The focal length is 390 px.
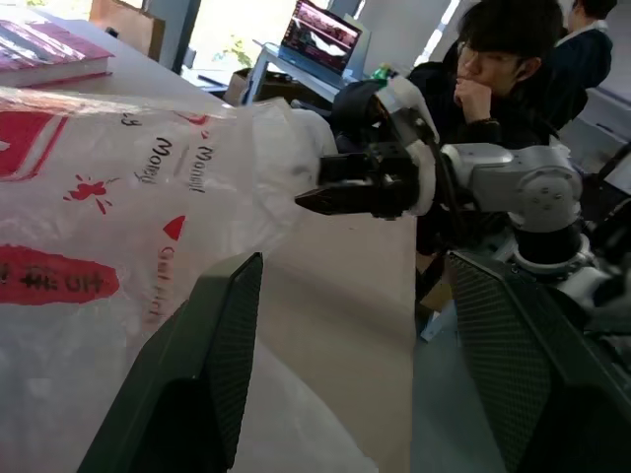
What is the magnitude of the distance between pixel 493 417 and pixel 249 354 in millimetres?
51

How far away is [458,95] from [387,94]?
637 millimetres

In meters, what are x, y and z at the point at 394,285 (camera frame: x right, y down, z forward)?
(0.099, 0.059, 0.487)

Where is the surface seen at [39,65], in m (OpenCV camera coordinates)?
(-0.342, -0.215, 0.475)

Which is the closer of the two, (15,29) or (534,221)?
(534,221)

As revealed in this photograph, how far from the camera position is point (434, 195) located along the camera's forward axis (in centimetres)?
32.8

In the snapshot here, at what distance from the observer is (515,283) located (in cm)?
7.5

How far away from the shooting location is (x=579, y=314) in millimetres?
361

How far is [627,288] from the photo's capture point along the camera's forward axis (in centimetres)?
34.7

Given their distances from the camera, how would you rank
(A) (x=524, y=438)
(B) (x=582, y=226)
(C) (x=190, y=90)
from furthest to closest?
(C) (x=190, y=90) > (B) (x=582, y=226) > (A) (x=524, y=438)

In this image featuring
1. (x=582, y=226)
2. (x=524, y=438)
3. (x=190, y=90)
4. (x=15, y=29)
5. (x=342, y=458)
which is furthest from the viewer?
(x=190, y=90)

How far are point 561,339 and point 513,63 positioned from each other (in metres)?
1.004

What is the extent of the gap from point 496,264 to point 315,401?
24.3 centimetres

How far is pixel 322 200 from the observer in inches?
11.96

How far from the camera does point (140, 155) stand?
0.566 ft

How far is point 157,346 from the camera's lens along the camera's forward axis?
6.4 centimetres

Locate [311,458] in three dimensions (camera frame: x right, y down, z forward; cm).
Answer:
(-0.3, 14.6, 25.5)

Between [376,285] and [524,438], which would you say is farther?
[376,285]

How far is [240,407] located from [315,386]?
242mm

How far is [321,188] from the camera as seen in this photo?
0.999 feet

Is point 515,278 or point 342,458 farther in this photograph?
point 342,458

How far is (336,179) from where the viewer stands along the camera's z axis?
327mm
